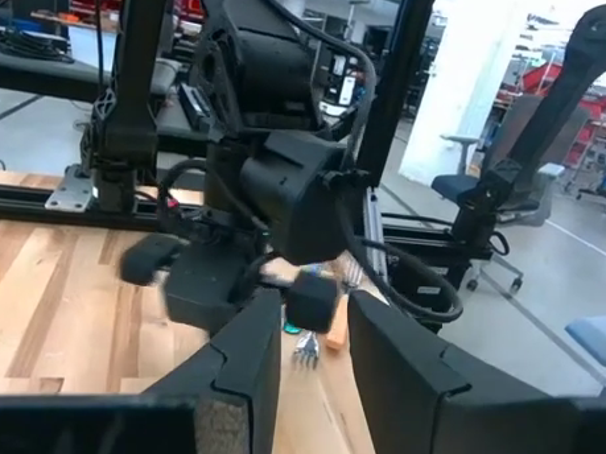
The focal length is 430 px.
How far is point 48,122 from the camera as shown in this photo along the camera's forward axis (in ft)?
12.149

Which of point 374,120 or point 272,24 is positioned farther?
point 374,120

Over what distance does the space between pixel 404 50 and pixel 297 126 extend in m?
0.342

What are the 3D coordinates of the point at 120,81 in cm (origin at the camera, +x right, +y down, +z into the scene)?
(-21.3, -17.0, 48.7)

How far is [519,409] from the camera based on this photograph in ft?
0.148

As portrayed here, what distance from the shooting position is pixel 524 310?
8.484ft

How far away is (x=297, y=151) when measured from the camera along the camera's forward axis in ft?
0.836

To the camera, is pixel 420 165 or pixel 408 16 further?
pixel 420 165

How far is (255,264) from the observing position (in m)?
0.311

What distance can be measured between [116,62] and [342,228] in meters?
0.374

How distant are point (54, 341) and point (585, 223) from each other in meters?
5.358

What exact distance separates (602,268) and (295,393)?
4.013 metres

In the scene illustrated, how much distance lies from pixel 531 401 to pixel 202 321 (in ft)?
0.847

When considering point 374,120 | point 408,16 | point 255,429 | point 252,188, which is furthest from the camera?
point 374,120

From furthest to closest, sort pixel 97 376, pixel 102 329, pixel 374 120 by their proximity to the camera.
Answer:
pixel 374 120 → pixel 102 329 → pixel 97 376

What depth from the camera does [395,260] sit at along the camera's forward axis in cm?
72.2

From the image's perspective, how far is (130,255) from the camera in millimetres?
356

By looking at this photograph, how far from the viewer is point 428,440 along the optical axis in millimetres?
64

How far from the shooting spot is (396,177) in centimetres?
389.0

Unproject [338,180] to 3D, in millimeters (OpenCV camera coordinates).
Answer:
(20, -27, 253)

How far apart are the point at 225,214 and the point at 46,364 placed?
19.9cm

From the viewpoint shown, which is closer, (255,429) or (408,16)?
(255,429)

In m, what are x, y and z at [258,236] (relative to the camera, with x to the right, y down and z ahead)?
(-0.034, 0.007, 0.317)
